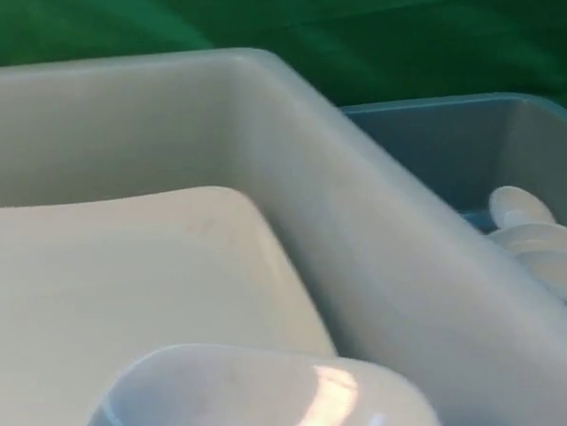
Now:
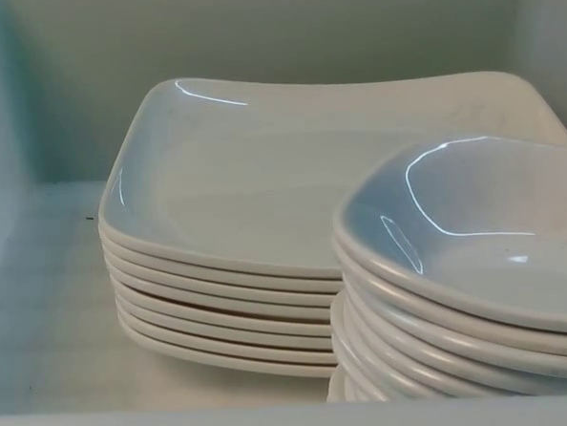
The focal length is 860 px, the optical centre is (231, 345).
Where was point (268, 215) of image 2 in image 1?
[18, 378]
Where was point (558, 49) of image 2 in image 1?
[275, 161]
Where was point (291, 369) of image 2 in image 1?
out of view
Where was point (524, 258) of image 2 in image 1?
out of view
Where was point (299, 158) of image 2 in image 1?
[45, 296]
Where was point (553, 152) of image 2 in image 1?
[261, 355]
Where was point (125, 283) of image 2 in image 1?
out of view
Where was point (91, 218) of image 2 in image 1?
out of view
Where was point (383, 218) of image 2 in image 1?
out of view
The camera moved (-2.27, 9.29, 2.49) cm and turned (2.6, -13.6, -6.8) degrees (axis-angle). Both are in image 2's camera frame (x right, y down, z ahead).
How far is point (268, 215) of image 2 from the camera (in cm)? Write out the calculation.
Match in image 1: (18, 378)
Lens distortion: small
Without the rotation = (18, 378) rotated by (-2.6, 13.6, 6.8) degrees = (221, 403)
Shift in y = 403 - 215 = 188 px
Pixels from centre = 403 - 345 = 58 px
Depth = (focal length * move down - pixels from centre * move ahead) / shift = (860 * 9.29 - 58 * 2.49) / 188 = (7989.4 - 144.42) / 188 = 7844.98 / 188 = 41.7 cm
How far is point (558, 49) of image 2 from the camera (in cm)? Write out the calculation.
Match in image 1: (275, 161)
Lens distortion: small
Without the rotation = (275, 161) rotated by (-2.6, 13.6, 6.8) degrees = (505, 213)
Shift in y = 213 - 49 = 164 px
Pixels from centre = 213 - 345 = -132 px
Depth = (focal length * move down - pixels from centre * move ahead) / shift = (860 * 9.29 - (-132) * 2.49) / 164 = (7989.4 - (-328.68)) / 164 = 8318.08 / 164 = 50.7 cm
